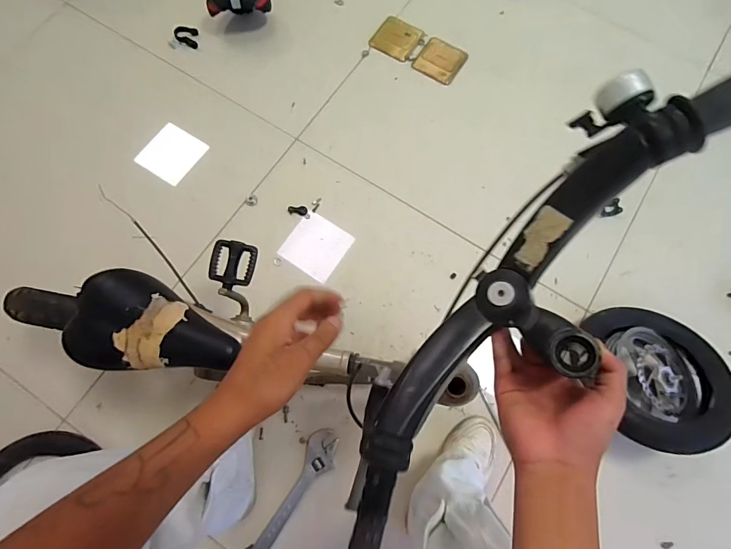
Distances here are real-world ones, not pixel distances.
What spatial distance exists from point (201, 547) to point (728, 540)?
99.6cm

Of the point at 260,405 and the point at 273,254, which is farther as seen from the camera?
the point at 273,254

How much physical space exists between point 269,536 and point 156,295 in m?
0.532

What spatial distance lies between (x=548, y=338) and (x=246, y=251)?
0.516 meters

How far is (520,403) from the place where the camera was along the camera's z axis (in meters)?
0.339

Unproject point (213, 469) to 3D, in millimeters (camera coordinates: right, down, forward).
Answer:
(-220, 283, 591)

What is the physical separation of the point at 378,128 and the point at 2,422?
1.500 metres

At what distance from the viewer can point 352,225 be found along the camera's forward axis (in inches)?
37.89

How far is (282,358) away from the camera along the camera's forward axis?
12.59 inches

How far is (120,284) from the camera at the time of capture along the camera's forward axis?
53.3cm

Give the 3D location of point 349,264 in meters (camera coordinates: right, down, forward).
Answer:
(-0.036, -0.024, 0.935)

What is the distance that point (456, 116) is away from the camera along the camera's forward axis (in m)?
1.052

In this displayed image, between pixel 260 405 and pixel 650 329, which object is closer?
pixel 260 405

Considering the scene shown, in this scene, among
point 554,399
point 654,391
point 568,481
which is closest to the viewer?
point 568,481

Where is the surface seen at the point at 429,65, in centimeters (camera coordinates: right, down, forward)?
(17.1, -56.0, 109.1)

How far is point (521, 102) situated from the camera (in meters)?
1.031

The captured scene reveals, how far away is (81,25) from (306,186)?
2.635 feet

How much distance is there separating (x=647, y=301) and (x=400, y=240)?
56.5 centimetres

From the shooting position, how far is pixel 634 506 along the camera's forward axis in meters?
0.799

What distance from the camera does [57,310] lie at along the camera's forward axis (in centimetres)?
60.4

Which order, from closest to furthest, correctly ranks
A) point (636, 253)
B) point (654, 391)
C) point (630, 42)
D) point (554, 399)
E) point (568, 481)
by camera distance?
point (568, 481)
point (554, 399)
point (654, 391)
point (636, 253)
point (630, 42)

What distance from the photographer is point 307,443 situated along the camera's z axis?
31.63 inches

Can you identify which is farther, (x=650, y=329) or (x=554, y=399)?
(x=650, y=329)
